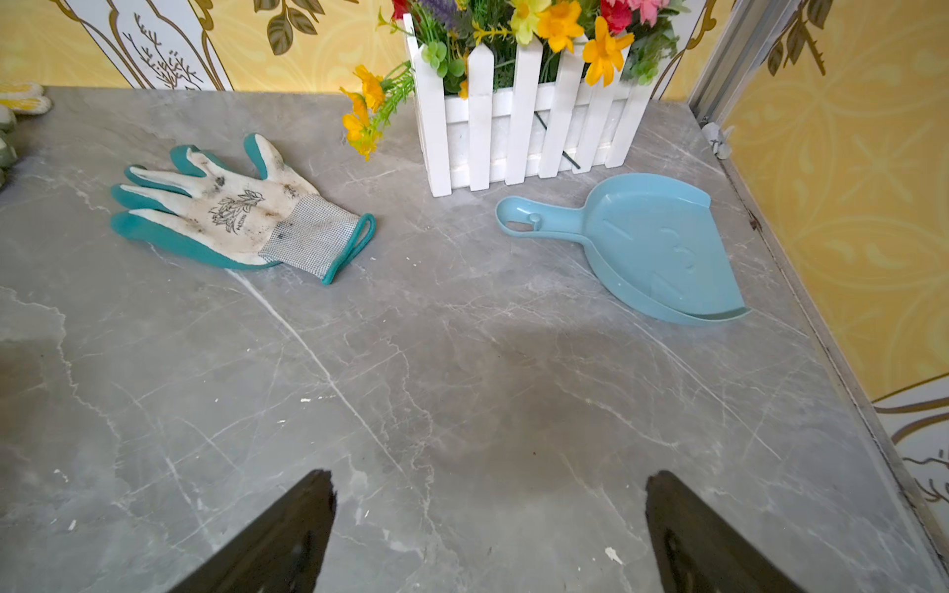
For the fingers to point right at the teal glove at x=232, y=215, the wrist-cam view says move up.
For alignment with the teal glove at x=232, y=215, the direction of travel is left.
Projected onto the approach axis, the distance from the fingertips to the teal glove at x=232, y=215 comes to 0.216 metres.
Measured along the approach axis, the fingertips are short of the dustpan at x=652, y=241 by 0.225 metres.
To center on the dustpan at x=652, y=241, the arm must translate right.
